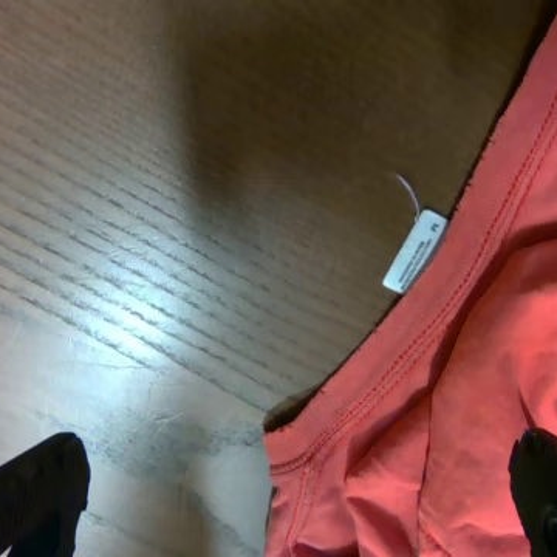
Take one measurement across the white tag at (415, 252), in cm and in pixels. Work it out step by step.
Physical size ≈ 3.2 cm
Edge pixels: (394, 290), (437, 215)
Size in the image = √((437 - 394)² + (290 - 215)²) = 86 px
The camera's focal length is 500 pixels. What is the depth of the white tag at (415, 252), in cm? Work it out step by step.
Distance from the camera = focal length × physical size / size in the image = 500 × 3.2 / 86 = 18.6 cm
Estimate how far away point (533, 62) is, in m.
0.17
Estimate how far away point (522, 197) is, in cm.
17.7
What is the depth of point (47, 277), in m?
0.17
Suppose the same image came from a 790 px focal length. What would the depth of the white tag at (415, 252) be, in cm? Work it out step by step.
Distance from the camera = focal length × physical size / size in the image = 790 × 3.2 / 86 = 29.4 cm
